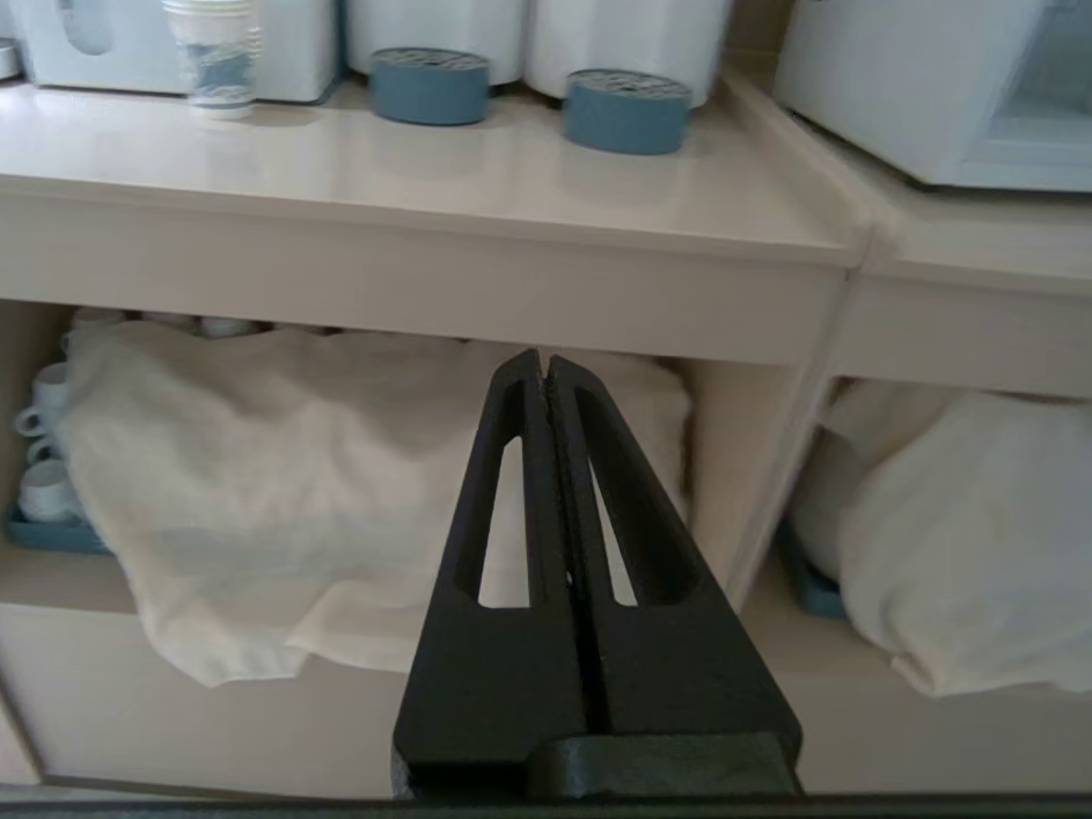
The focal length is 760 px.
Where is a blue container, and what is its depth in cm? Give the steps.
Pixel: (624, 104)
Opposite edges: (566, 103), (688, 122)
Span in pixels = √((688 − 566)² + (122 − 103)²) = 123 px
Real span ≈ 11.5 cm
Depth = focal length × real span / span in pixels = 760 × 11.5 / 123 = 71.1 cm
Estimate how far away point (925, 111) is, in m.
0.652
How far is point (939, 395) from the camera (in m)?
0.753
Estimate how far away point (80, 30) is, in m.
0.713
